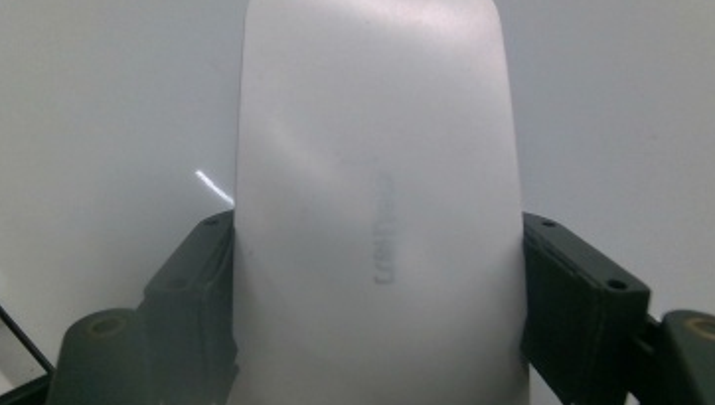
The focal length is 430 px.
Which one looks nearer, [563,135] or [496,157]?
[496,157]

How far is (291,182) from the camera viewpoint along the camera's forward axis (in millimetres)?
85

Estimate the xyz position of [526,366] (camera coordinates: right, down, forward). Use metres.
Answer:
(0.034, 0.033, 0.086)

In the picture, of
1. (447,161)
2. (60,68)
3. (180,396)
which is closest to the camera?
(180,396)

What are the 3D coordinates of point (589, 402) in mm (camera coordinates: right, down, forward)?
(39, 33, 73)

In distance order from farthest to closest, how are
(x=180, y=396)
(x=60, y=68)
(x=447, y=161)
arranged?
(x=60, y=68) → (x=447, y=161) → (x=180, y=396)

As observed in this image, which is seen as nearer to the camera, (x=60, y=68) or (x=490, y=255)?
(x=490, y=255)

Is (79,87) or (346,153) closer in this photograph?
(346,153)

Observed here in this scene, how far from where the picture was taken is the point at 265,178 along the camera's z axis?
85mm

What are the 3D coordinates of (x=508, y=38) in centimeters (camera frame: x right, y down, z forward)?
(5.5, -6.0, 16.1)

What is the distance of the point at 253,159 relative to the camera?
8.6 centimetres

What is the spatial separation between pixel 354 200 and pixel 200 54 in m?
0.12

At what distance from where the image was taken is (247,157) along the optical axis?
0.284ft

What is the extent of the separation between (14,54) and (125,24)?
0.05 m

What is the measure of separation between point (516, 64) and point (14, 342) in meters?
0.23

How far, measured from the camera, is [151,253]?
15.4 centimetres

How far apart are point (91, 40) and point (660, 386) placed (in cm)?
21.4

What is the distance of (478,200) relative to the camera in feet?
0.29

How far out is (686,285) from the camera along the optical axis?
137mm

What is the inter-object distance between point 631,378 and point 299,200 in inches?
2.53

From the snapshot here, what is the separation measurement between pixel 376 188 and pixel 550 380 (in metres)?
0.05

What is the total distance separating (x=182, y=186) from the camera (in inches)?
6.27

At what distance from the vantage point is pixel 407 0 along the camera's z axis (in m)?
0.10
